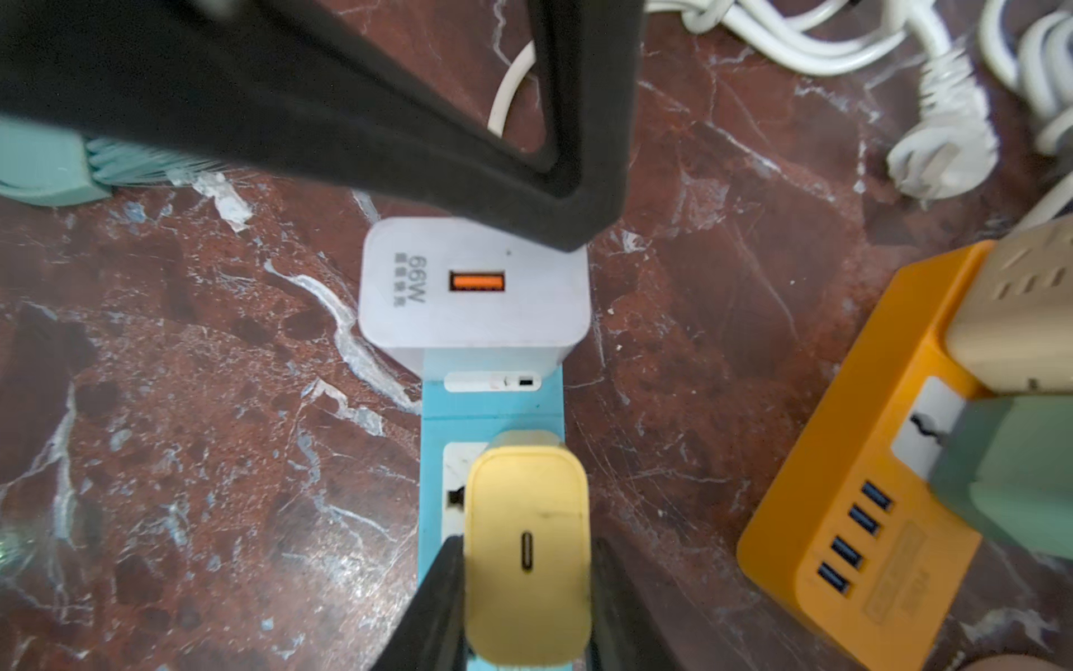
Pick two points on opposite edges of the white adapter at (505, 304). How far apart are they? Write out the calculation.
Physical size ≈ 5.1 cm
Endpoints: (359, 304), (589, 304)
Size in the image = 589 − 359 = 230 px
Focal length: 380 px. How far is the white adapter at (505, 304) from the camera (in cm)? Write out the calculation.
Distance = focal length × physical size / size in the image = 380 × 5.1 / 230 = 8.4 cm
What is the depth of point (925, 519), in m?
0.131
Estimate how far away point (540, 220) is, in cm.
6.9
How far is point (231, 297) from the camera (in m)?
0.160
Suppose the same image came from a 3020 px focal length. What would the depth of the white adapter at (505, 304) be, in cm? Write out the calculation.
Distance = focal length × physical size / size in the image = 3020 × 5.1 / 230 = 67.0 cm
